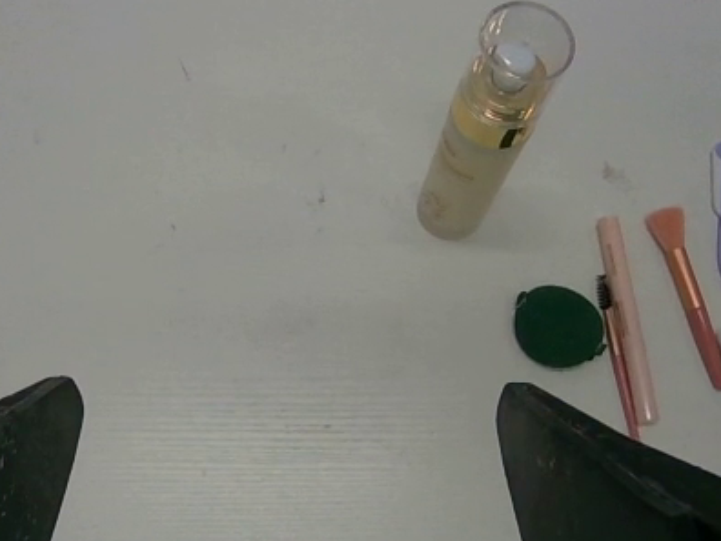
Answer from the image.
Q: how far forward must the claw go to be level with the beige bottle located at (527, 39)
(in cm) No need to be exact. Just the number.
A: 20
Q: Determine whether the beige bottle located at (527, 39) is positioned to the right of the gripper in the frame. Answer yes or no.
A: Yes.
